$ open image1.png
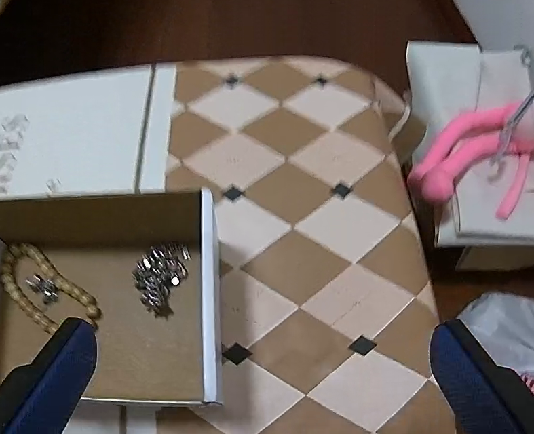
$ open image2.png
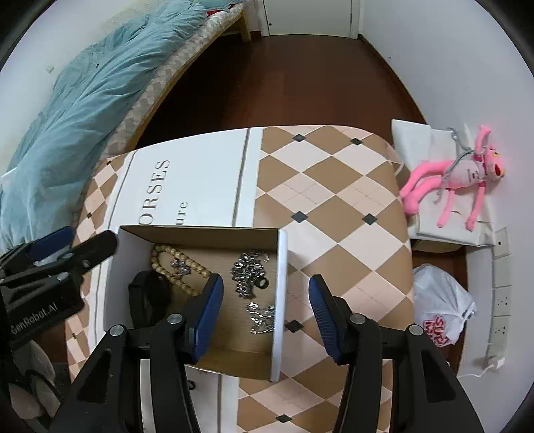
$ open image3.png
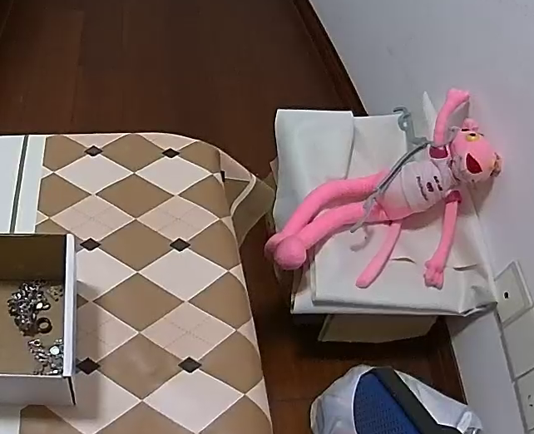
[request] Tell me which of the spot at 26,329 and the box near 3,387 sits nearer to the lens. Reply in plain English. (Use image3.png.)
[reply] The box near 3,387 is nearer.
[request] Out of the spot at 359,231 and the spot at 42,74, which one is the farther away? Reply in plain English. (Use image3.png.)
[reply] The spot at 42,74 is further.
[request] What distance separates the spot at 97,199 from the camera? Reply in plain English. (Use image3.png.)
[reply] Somewhere near 0.488 metres.
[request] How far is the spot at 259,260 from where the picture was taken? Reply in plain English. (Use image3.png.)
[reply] I'd estimate 1.029 metres.
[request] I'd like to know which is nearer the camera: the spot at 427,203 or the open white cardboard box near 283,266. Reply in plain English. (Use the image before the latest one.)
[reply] The open white cardboard box near 283,266.
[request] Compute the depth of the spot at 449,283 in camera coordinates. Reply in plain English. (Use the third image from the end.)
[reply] 0.743 metres.
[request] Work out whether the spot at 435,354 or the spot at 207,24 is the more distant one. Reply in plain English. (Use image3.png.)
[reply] The spot at 207,24, it's more distant.
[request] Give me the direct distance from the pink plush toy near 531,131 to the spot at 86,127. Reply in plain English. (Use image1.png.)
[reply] approx 0.687 metres
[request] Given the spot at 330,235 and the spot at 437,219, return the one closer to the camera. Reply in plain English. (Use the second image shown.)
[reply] Closer: the spot at 330,235
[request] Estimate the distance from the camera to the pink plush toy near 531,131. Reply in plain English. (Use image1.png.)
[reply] Looks like 0.619 metres.
